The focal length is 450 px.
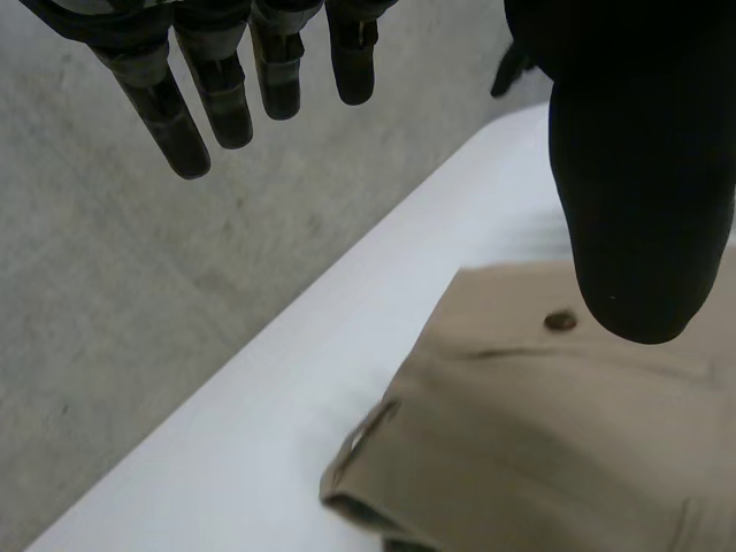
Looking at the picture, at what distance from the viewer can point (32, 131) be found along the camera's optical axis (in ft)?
1.734

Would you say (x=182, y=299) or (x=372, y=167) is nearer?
(x=182, y=299)

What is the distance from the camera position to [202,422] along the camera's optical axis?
0.546 meters

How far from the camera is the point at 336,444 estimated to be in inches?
14.64

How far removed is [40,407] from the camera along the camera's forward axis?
0.550 meters

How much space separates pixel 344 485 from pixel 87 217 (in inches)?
18.48

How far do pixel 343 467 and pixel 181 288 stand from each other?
0.396m

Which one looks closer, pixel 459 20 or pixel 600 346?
pixel 600 346

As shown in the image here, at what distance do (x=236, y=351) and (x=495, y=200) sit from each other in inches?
16.74

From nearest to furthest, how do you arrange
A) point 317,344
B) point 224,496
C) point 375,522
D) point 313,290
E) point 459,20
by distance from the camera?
1. point 375,522
2. point 224,496
3. point 317,344
4. point 313,290
5. point 459,20

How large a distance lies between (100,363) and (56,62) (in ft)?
1.225

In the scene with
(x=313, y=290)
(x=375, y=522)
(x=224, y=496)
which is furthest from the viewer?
(x=313, y=290)

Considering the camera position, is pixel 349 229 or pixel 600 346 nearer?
pixel 600 346

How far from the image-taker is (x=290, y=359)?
0.552m

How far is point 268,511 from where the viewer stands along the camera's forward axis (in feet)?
1.158

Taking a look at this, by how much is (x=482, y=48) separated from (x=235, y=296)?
2.229 ft

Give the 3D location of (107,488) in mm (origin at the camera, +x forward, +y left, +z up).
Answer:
(554, 324, -258)

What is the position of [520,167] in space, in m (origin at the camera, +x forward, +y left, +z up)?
(0.616, -0.207, 0.154)

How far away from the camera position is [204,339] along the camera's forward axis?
64.8 cm

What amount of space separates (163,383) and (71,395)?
0.108 meters

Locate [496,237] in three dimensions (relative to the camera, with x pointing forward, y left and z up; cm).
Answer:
(49.6, -14.0, 4.7)

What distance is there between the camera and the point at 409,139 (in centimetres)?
81.4

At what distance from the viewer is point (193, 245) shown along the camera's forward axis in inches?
24.88
